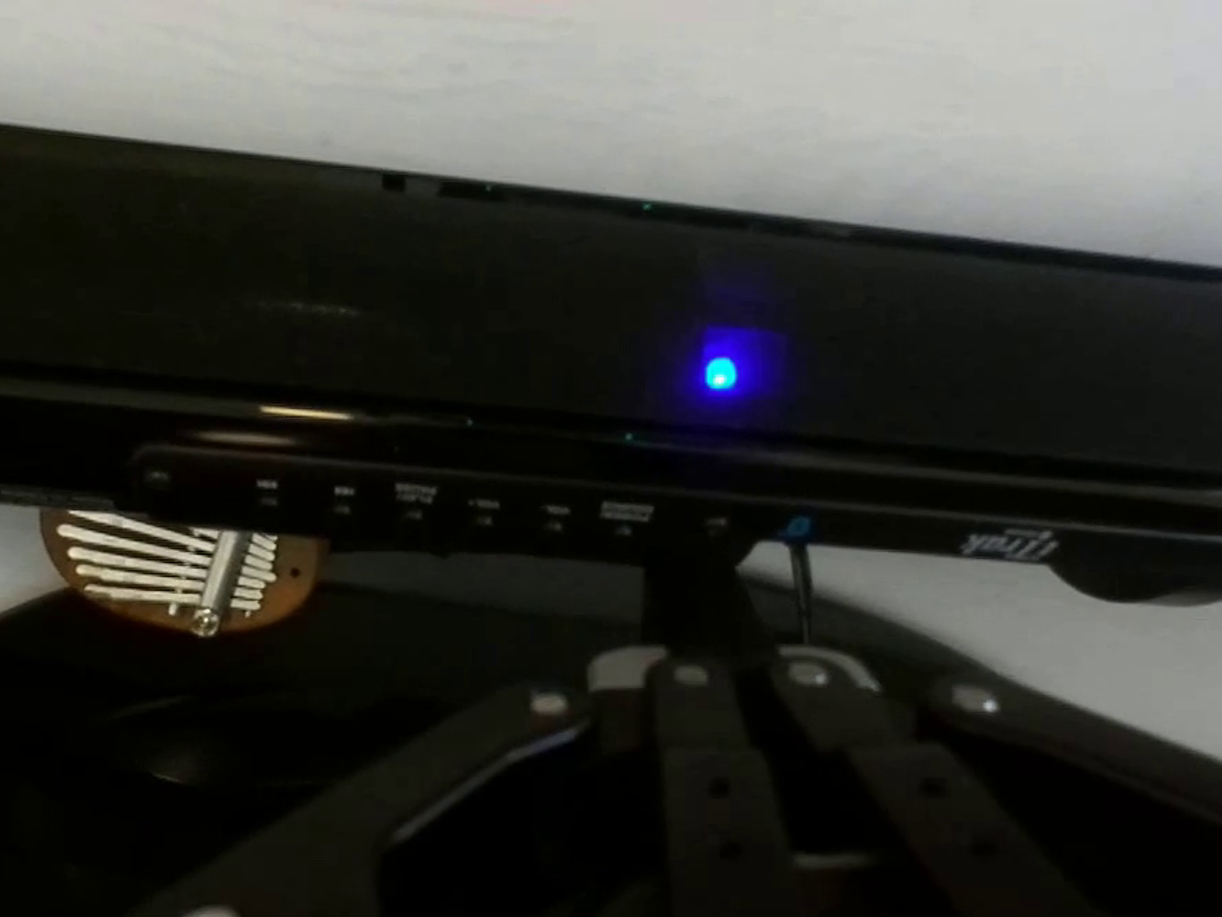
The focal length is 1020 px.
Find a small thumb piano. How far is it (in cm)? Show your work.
Position in the image: (176, 577)
Edge pixels: (54, 562), (311, 593)
Size in the image = sqrt((311 - 54)^2 + (593 - 562)^2) = 259 px
Real size: about 6.3 cm
Distance from the camera = focal length * real size / size in the image = 1020 * 6.3 / 259 = 24.8 cm
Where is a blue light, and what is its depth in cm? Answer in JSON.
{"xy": [719, 373], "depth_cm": 18.9}
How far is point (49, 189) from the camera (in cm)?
18.6
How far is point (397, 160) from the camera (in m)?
0.235
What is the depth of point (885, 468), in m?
0.186
